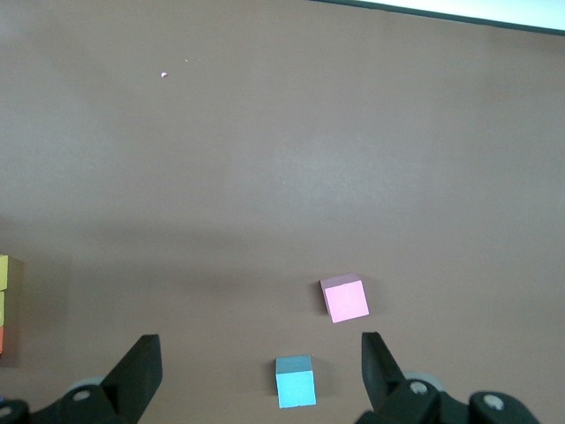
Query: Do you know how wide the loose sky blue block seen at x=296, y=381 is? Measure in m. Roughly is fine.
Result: 0.06 m
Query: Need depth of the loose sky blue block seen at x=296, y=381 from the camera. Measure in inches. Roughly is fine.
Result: 22 in
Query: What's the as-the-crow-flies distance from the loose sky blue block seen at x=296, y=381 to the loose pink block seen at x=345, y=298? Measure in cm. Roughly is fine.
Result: 16 cm
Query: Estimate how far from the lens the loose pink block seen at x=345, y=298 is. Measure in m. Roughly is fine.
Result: 0.56 m
